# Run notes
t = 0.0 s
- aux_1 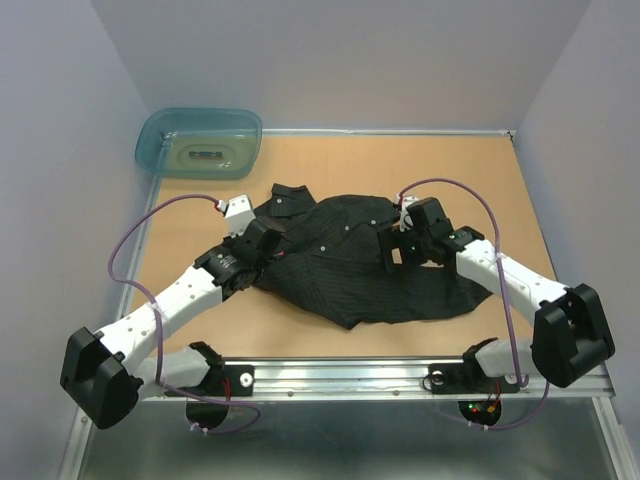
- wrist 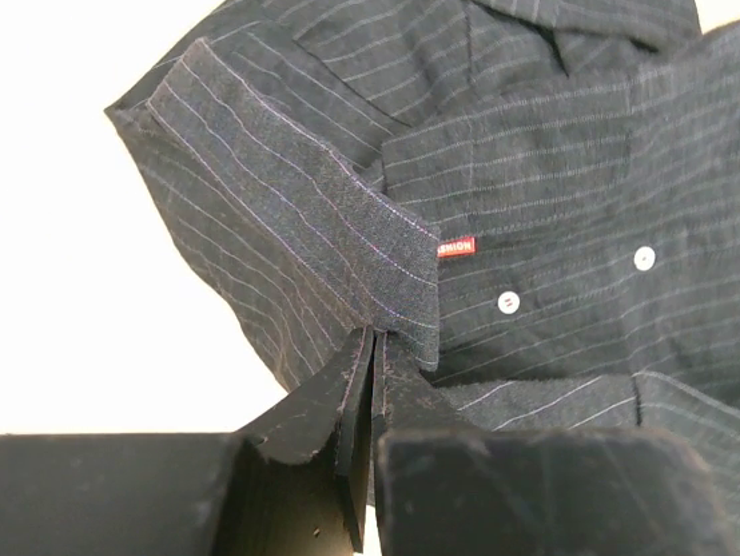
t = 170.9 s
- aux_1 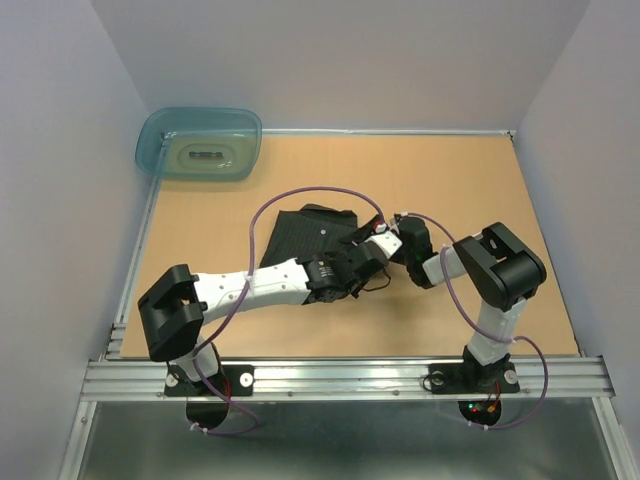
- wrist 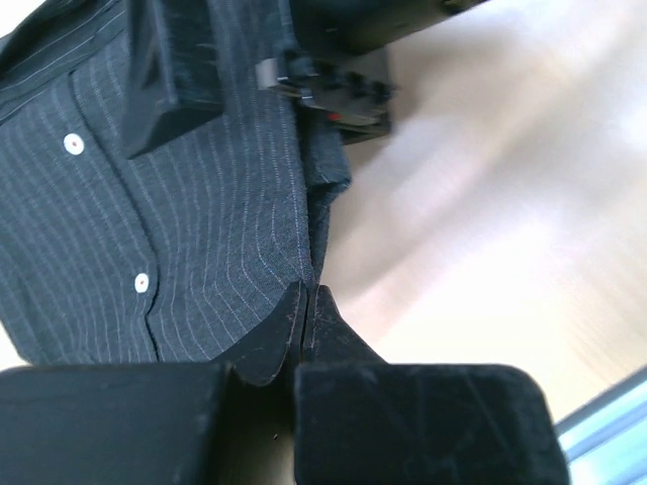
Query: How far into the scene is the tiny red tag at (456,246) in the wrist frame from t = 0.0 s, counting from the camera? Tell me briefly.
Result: Its depth is about 24.1 centimeters.
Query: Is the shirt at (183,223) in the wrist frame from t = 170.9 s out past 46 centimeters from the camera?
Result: No
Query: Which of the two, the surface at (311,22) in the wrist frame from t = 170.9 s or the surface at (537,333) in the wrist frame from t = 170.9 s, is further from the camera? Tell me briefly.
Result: That's the surface at (537,333) in the wrist frame from t = 170.9 s.
